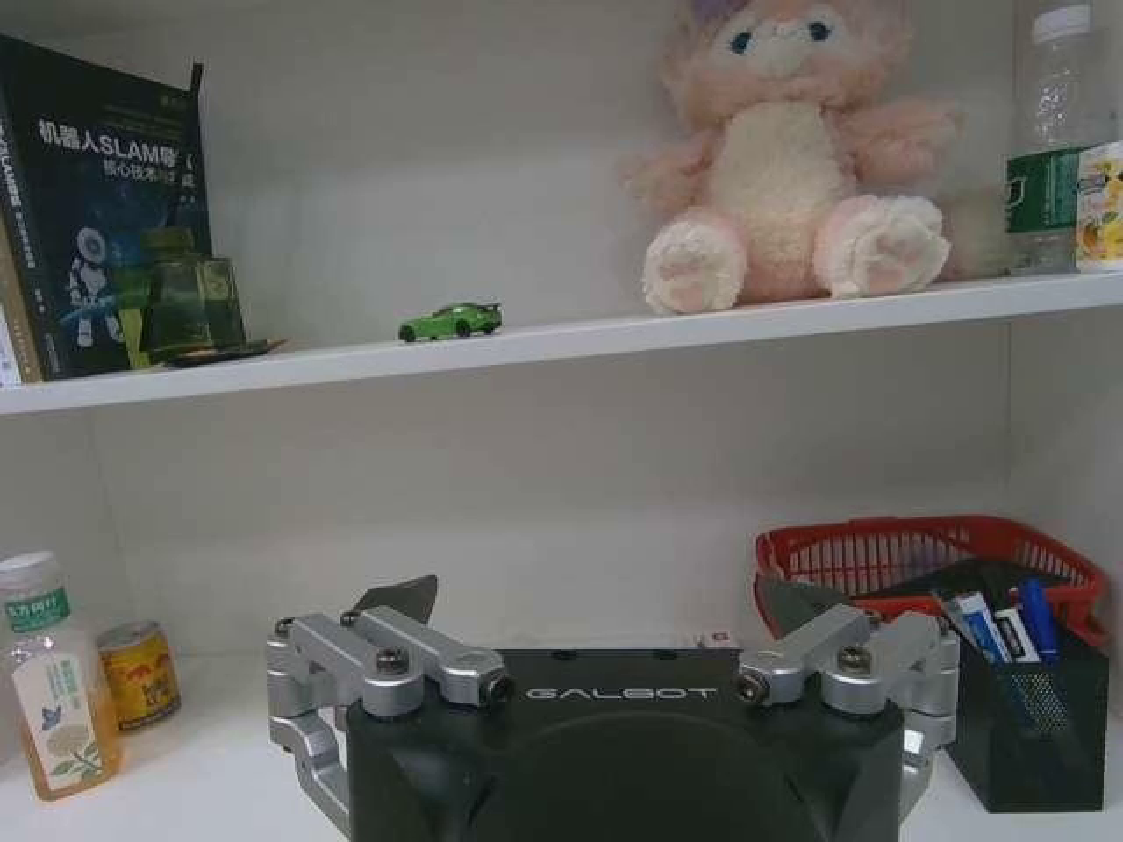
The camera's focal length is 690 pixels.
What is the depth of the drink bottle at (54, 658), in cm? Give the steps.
True span: about 20.7 cm
Endpoints: (32, 552), (82, 789)
Span in pixels = sqrt((82 - 32)^2 + (789 - 552)^2) = 242 px
Distance = focal length * true span / span in pixels = 690 * 20.7 / 242 = 59.0 cm
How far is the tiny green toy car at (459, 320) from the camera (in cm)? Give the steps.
True span: about 7.8 cm
Endpoints: (401, 327), (502, 316)
Span in pixels = sqrt((502 - 401)^2 + (327 - 316)^2) = 102 px
Distance = focal length * true span / span in pixels = 690 * 7.8 / 102 = 52.8 cm
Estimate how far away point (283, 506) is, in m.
0.759
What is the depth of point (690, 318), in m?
0.438
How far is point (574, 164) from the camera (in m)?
0.655
